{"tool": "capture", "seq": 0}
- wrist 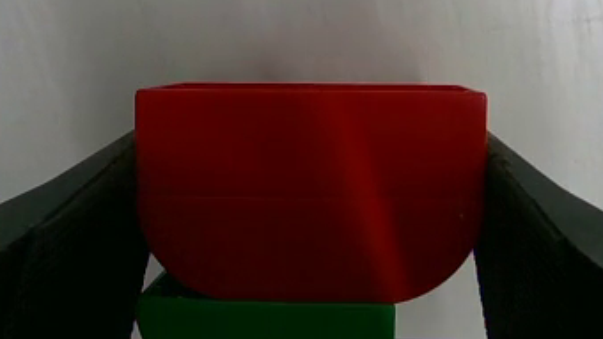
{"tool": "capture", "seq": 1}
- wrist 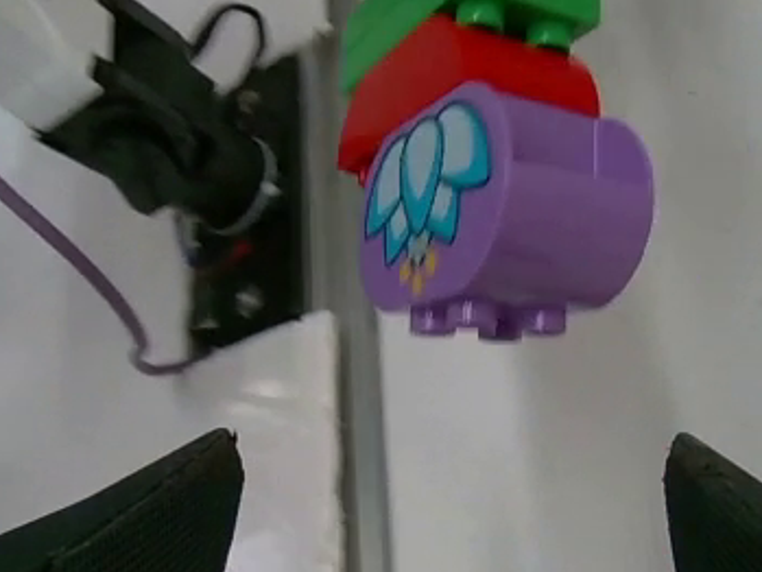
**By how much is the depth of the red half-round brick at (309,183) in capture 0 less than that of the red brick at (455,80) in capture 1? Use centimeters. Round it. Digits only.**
4

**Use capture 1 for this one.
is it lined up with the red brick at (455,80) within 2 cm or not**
nope

